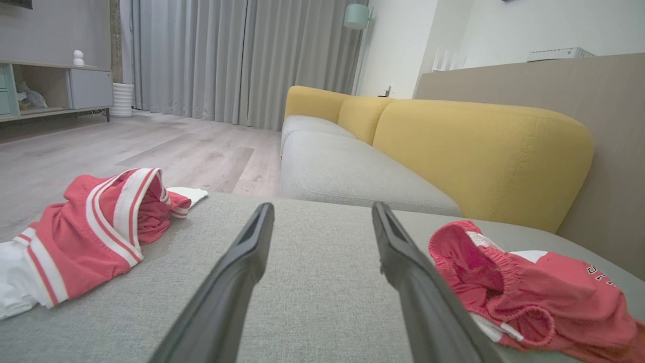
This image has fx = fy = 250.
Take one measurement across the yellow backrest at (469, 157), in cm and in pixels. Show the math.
True span ≈ 110.2 cm
Edge pixels: (373, 141), (585, 177)
Apparent span = √((585 - 373)² + (177 - 141)²) = 215 px
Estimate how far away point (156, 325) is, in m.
0.203
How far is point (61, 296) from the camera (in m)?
0.200
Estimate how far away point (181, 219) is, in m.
0.359
